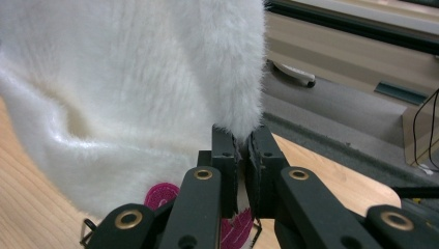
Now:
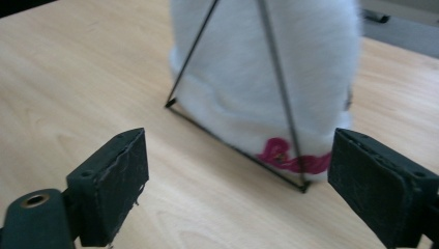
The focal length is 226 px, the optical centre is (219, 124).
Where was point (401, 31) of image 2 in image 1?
[351, 88]
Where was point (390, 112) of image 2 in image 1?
hidden
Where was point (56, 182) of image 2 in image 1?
out of view
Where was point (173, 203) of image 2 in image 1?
out of view
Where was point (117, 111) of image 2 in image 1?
out of view
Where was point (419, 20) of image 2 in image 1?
[359, 88]
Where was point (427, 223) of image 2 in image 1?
on the gripper
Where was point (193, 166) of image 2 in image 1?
out of view
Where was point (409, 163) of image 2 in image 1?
on the gripper
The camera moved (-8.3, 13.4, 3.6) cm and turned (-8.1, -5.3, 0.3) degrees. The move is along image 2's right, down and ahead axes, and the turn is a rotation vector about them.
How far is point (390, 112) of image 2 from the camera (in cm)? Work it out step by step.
In image 1: hidden, so can't triangulate
Depth ≈ 29.8 cm
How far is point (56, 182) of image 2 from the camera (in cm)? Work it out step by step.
In image 1: out of view, so can't triangulate
Depth ≈ 22.2 cm
